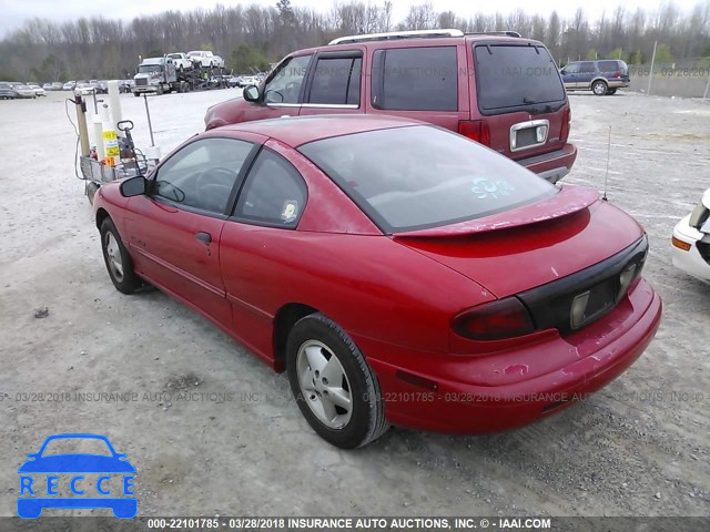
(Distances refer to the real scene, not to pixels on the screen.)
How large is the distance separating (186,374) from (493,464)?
1895 millimetres

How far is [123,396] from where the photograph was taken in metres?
3.21

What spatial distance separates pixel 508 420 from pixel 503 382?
17 centimetres

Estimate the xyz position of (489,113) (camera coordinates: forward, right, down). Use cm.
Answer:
(510, 123, -139)

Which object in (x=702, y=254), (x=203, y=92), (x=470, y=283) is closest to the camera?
(x=470, y=283)

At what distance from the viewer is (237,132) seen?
3.43m

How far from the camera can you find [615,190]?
7.59m

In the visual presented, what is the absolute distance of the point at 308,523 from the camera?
229 centimetres

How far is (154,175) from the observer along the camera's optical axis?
3990 millimetres

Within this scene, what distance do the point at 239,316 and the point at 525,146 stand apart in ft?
11.9

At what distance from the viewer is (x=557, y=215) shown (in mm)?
2525

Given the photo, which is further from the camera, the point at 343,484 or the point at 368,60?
the point at 368,60

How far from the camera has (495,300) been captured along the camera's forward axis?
208 cm

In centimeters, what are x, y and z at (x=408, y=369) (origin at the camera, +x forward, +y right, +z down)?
(222, 21, 41)

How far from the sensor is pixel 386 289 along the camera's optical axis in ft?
7.26

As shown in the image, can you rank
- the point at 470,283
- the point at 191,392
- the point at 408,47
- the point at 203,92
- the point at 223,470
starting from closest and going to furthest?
the point at 470,283 < the point at 223,470 < the point at 191,392 < the point at 408,47 < the point at 203,92

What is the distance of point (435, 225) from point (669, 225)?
14.9 feet

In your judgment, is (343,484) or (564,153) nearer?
(343,484)

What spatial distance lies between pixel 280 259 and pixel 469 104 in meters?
3.12

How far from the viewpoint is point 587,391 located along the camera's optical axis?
2.29 m

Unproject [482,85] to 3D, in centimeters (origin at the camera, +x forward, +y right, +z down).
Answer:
(517, 117, -167)

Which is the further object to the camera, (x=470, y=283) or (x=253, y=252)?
(x=253, y=252)

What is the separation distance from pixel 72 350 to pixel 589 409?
3244mm
